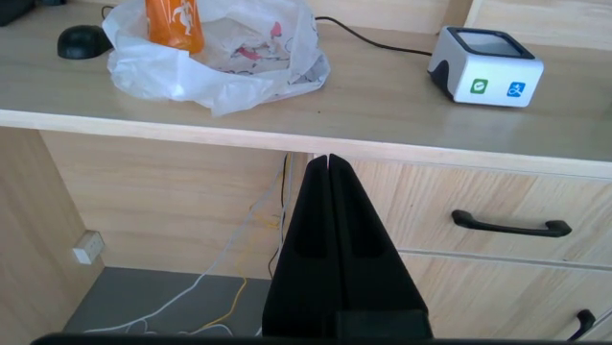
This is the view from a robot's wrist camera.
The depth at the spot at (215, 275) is 118 centimetres.
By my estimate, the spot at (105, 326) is 103 centimetres from the camera.
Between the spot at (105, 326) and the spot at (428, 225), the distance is 114 centimetres.
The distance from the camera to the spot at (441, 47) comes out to 41 centimetres.
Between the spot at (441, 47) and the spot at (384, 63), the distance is 7 centimetres.
